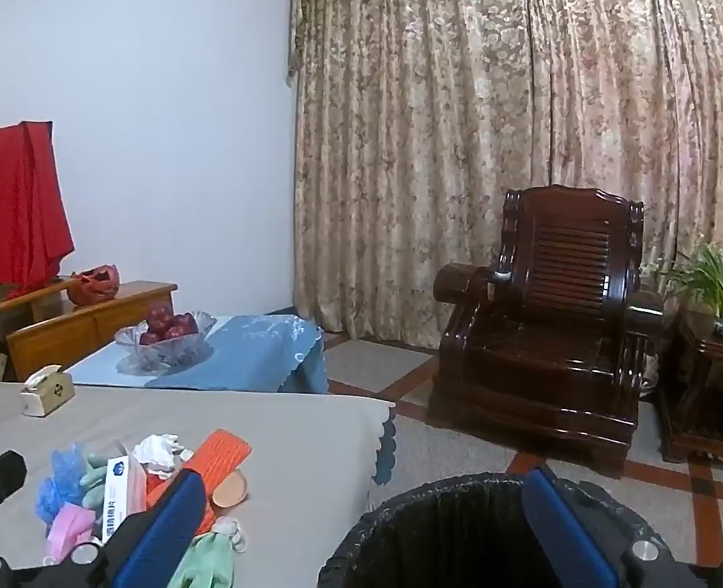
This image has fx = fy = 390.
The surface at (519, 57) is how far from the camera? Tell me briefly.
About 1.75 m from the camera.
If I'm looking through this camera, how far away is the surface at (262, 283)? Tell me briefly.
It's about 2.64 m away.
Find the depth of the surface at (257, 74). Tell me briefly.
I'd say 2.40 m.
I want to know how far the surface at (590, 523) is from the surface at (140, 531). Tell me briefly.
Just about 0.11 m.
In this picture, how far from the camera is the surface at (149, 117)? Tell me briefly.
I'd estimate 1.79 m.
